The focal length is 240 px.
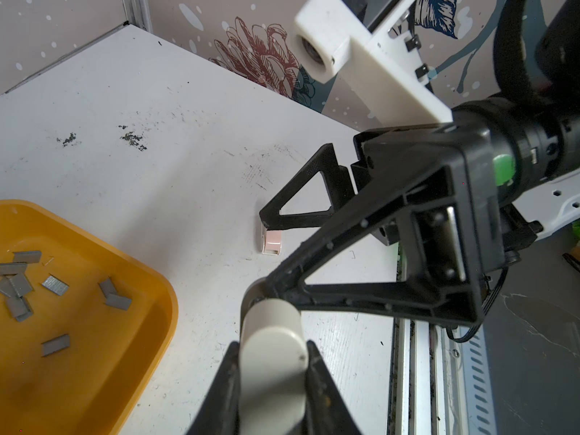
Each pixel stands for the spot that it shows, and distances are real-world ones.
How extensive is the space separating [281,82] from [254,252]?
44.1 centimetres

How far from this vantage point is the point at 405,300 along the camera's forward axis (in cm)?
10.2

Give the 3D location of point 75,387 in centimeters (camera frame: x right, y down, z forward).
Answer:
(-21.6, 16.0, 23.3)

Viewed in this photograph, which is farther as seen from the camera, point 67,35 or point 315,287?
point 67,35

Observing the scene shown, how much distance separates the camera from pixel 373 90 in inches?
5.24

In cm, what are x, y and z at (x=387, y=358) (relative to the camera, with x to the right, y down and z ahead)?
(12.9, 17.7, 34.5)

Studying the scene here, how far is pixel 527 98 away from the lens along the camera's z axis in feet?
0.41

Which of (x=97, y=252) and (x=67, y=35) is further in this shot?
(x=67, y=35)

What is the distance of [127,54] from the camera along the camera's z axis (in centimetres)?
48.6

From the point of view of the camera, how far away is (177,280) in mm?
310

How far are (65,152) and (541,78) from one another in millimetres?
516

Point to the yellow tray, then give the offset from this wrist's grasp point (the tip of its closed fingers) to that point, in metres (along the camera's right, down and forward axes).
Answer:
(150,301), offset (-0.162, 0.046, 0.191)

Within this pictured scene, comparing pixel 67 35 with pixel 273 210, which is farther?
pixel 67 35

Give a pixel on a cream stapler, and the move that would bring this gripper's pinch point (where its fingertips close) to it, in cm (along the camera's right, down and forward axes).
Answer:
[273, 361], offset (0.3, -0.6, -1.7)

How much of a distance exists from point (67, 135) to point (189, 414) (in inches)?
16.42

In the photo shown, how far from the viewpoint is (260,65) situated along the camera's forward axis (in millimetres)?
586

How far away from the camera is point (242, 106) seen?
507mm

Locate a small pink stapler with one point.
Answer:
(271, 243)

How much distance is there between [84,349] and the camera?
24.8 cm

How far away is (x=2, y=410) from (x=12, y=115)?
38.8 cm
